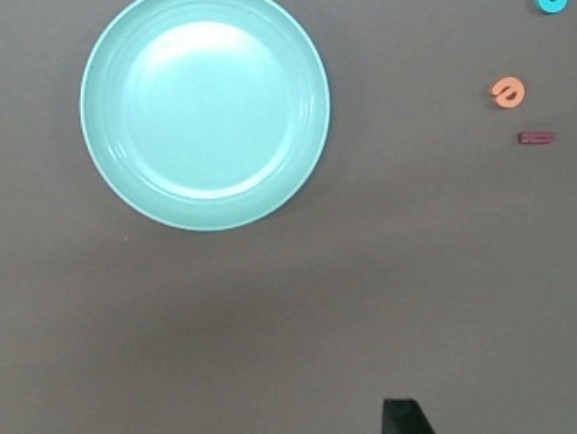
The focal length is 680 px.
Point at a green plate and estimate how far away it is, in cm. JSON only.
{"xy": [204, 86], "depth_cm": 55.6}
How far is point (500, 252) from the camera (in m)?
0.583
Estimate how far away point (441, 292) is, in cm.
58.7
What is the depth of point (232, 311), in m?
0.587
